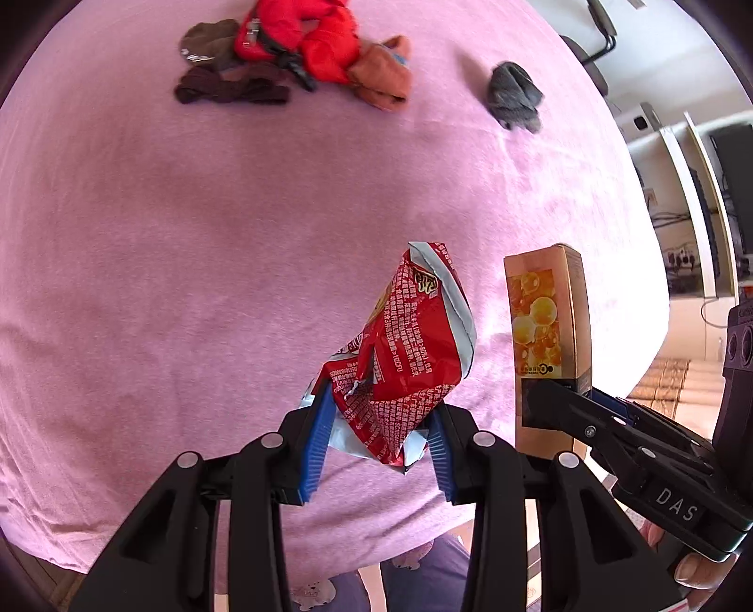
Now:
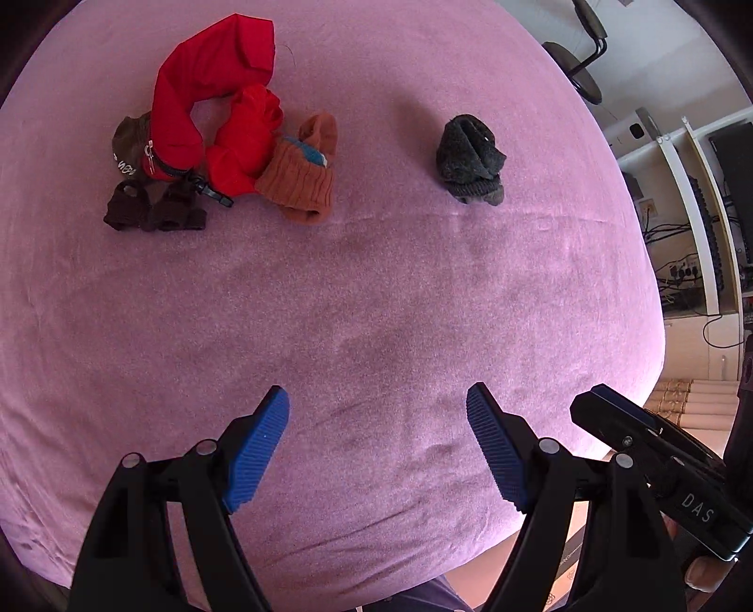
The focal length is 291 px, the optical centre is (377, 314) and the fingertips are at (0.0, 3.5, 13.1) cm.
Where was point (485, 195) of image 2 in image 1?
[528, 120]
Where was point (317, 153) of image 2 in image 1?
[402, 59]
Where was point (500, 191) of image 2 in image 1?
[539, 122]
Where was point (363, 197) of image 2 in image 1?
[431, 106]
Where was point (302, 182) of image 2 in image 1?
[391, 74]
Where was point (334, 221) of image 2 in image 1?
[407, 119]
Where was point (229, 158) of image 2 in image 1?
[323, 49]
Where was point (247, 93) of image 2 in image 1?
[338, 10]
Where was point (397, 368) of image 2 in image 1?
[466, 244]
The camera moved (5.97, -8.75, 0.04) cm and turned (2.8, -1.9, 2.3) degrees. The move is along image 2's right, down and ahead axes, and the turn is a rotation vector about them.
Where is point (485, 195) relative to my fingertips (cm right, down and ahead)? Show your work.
In image 1: (528, 120)
Lens distortion: too large to triangulate
Depth: about 21.8 cm
Right of the camera: about 9.1 cm
Down from the camera: about -10.1 cm
From the fingertips = (right, down, depth) - fingertips = (9.1, -10.1, 21.8) - (0.0, 3.5, 13.1) = (9.1, -13.6, 8.7) cm
Between the fingers? no
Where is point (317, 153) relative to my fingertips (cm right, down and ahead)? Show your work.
In image 1: (402, 59)
Lens distortion: too large to triangulate
Depth: about 17.5 cm
Right of the camera: about -4.1 cm
Down from the camera: about -11.1 cm
From the fingertips = (right, down, depth) - fingertips = (-4.1, -11.1, 17.5) - (0.0, 3.5, 13.1) = (-4.1, -14.6, 4.4) cm
Between the fingers? no
